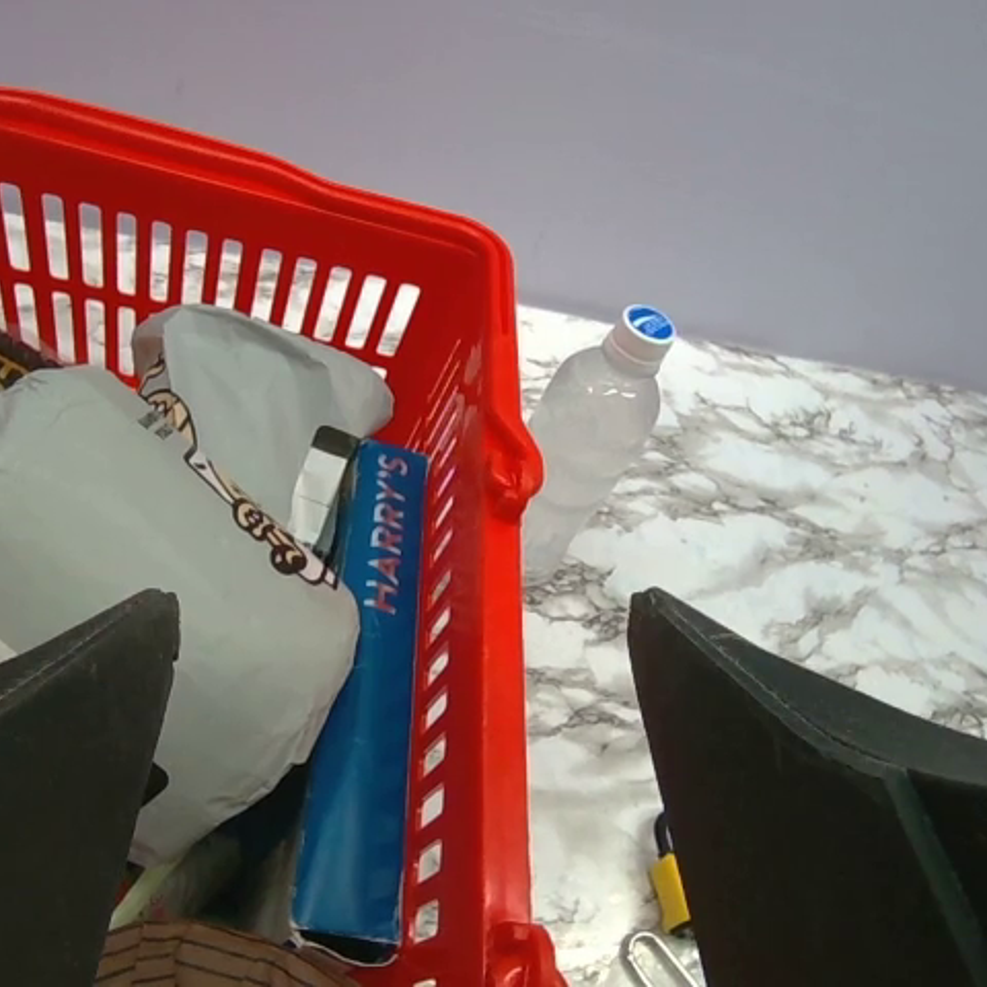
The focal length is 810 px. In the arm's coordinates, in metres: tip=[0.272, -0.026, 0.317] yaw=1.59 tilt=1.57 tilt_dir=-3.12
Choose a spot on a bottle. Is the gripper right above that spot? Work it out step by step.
Bottle: pixel (599, 410)
Going straight down, the gripper lands at: (301, 818)
Offset right in the image ≈ 0.138 m
Offset up in the image ≈ 0.231 m
Image right, in the arm's axes = (cos(yaw), sin(yaw)) = (cos(1.59), sin(1.59)) = (-0.019, 1.000)
Image up, in the arm's axes = (-sin(yaw), cos(yaw)) = (-1.000, -0.019)
Move = offset right × image right + offset up × image up = 0.138 × (-0.019, 1.000) + 0.231 × (-1.000, -0.019) = (-0.234, 0.134) m
Target = tip + move = (0.272, -0.026) + (-0.234, 0.134) = (0.038, 0.108) m
Length of the move = √((-0.234)² + 0.134²) = 0.270 m
Lined up (within 0.02 m)? 0.270 ≥ 0.02, so no
